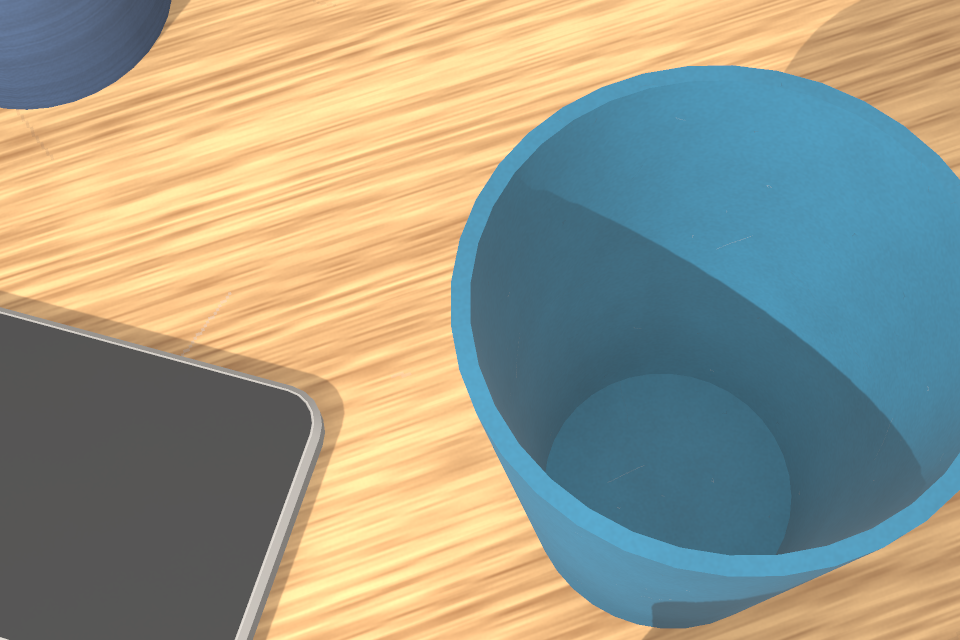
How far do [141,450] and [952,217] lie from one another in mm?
176

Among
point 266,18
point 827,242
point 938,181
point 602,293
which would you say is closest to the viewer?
point 938,181

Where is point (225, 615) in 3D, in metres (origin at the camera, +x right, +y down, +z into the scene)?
(-0.053, 0.061, 0.275)

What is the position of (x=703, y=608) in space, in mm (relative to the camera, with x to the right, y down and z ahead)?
(39, 51, 232)

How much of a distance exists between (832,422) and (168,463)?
14.1cm

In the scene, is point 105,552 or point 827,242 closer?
point 827,242

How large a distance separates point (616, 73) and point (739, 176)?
0.355 ft

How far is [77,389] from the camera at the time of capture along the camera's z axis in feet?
0.97

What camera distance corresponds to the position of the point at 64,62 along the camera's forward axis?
32.4 centimetres

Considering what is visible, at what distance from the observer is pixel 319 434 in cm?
29.2

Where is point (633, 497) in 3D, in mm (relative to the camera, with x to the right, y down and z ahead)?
(33, 39, 287)

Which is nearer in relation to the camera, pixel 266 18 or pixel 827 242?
pixel 827 242

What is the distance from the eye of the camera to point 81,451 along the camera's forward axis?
0.29m

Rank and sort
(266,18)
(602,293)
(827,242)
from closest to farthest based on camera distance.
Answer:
(827,242)
(602,293)
(266,18)

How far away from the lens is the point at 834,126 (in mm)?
217

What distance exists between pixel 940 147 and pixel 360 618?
0.591ft

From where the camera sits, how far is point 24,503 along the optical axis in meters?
0.29

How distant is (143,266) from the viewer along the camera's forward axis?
0.32 metres

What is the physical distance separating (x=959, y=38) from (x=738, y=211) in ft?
0.43

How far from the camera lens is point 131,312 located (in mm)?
313

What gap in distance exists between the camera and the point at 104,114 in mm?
336
